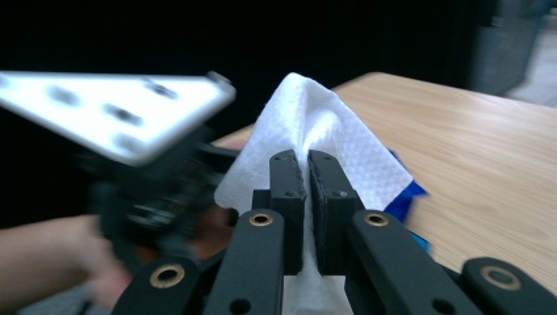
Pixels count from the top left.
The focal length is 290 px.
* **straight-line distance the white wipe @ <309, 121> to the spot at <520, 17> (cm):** 184
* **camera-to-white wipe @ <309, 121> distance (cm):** 14
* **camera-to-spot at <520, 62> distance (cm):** 154
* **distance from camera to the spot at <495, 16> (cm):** 118
